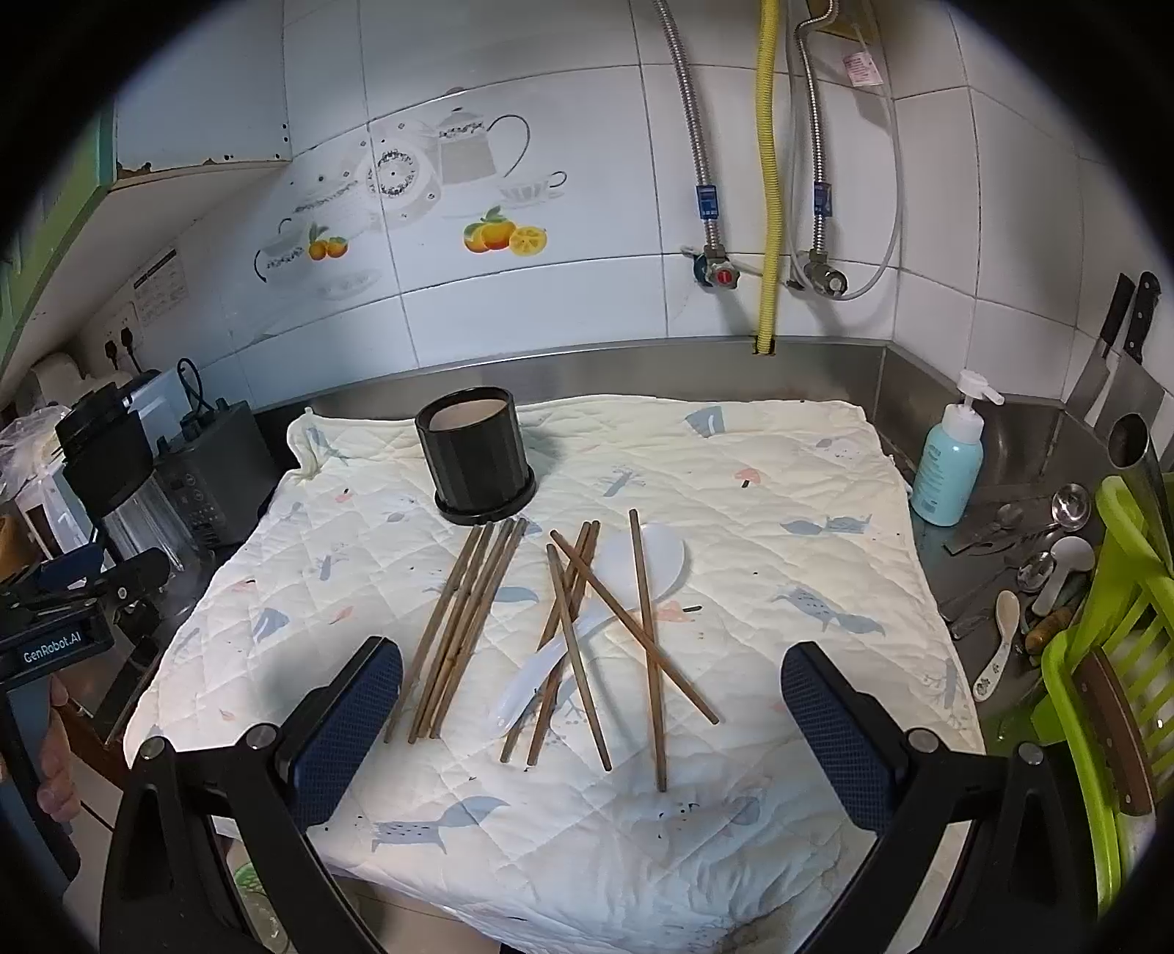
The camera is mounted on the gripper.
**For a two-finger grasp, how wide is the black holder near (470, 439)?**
9.6 cm.

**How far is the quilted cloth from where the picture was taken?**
42.8 cm.

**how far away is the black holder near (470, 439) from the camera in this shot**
40.5 cm.

